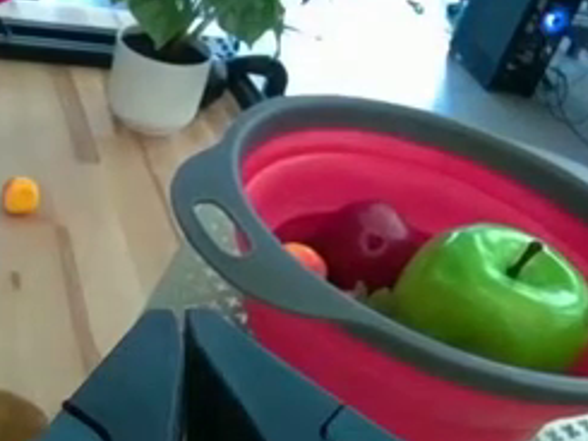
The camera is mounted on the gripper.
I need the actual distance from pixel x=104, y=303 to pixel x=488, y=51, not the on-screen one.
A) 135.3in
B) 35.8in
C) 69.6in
A
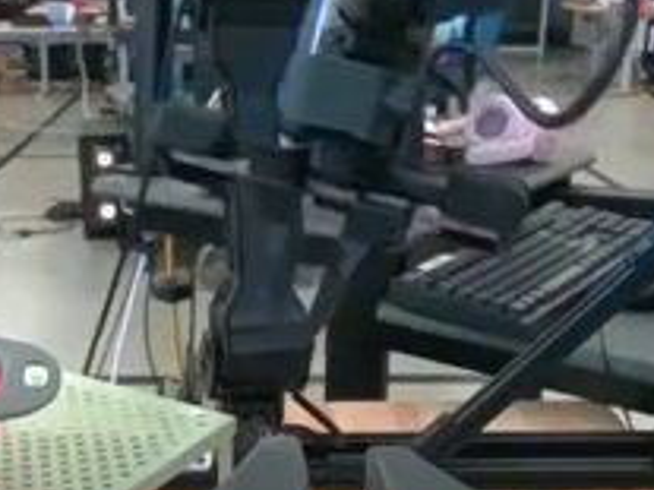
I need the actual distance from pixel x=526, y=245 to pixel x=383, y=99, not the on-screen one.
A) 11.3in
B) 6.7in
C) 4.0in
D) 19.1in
D
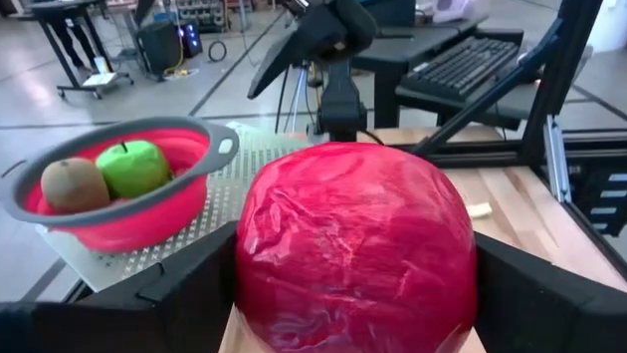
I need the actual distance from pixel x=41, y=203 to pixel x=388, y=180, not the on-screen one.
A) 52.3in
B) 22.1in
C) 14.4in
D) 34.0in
C
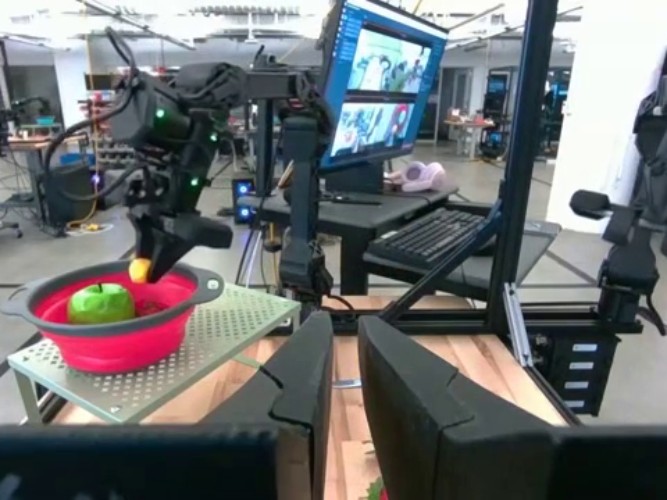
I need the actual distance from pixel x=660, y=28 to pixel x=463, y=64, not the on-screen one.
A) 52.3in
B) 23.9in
A
